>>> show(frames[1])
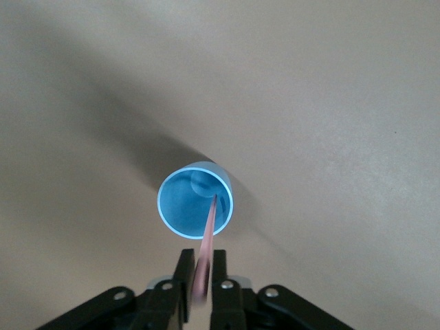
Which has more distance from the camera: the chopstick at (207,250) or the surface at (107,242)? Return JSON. {"result": "surface at (107,242)"}
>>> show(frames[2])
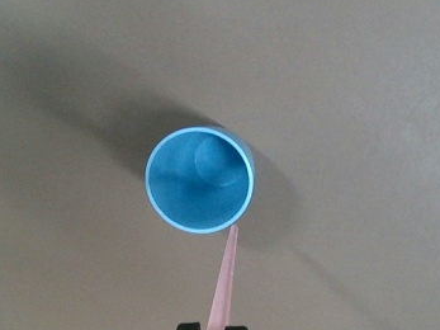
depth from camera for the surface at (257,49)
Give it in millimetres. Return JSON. {"result_mm": 430}
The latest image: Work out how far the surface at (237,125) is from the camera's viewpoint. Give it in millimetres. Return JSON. {"result_mm": 444}
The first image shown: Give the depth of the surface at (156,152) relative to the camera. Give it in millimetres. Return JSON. {"result_mm": 370}
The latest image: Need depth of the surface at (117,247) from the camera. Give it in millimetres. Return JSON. {"result_mm": 484}
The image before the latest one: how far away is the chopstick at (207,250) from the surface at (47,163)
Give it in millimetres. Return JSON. {"result_mm": 332}
